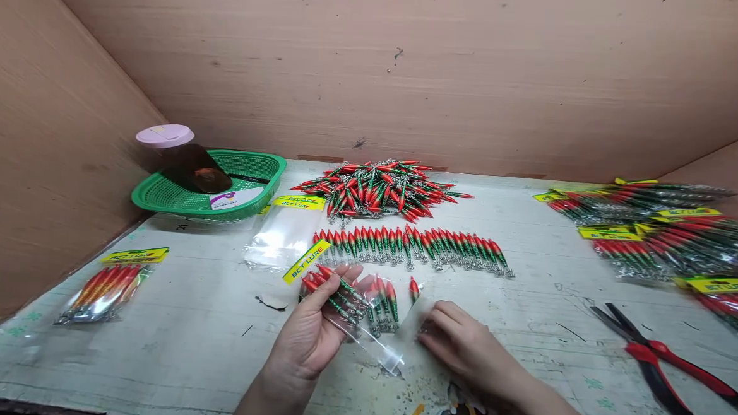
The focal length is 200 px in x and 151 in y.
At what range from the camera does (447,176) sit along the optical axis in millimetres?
578

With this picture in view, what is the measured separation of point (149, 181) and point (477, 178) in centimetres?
80.4

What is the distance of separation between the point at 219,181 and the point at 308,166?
0.229 m

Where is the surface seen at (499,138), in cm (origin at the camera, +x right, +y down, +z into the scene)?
(27.7, -19.6, 44.2)

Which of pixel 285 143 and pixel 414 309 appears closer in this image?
pixel 414 309

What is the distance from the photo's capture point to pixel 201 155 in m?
0.422

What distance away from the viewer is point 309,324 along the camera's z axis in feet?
0.666

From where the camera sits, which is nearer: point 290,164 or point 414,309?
point 414,309

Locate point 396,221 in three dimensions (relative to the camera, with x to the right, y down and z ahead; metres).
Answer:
(0.063, 0.042, 0.466)

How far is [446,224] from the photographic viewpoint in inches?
18.71

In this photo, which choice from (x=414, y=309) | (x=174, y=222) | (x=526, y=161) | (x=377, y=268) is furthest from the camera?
(x=526, y=161)

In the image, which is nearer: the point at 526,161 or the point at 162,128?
the point at 162,128

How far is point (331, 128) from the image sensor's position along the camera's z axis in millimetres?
439

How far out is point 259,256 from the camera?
36.6 centimetres

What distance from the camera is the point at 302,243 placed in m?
0.395

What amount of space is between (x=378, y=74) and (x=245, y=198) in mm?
425

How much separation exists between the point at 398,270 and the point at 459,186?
35.4 cm

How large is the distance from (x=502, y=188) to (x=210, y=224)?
2.482ft

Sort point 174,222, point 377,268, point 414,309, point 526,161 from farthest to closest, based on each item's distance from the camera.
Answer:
1. point 526,161
2. point 174,222
3. point 377,268
4. point 414,309

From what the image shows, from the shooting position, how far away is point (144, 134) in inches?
13.12

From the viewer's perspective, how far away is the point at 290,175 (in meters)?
0.544

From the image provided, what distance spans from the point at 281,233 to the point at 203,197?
0.274 m

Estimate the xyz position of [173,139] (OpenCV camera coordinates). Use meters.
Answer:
(-0.354, -0.163, 0.334)
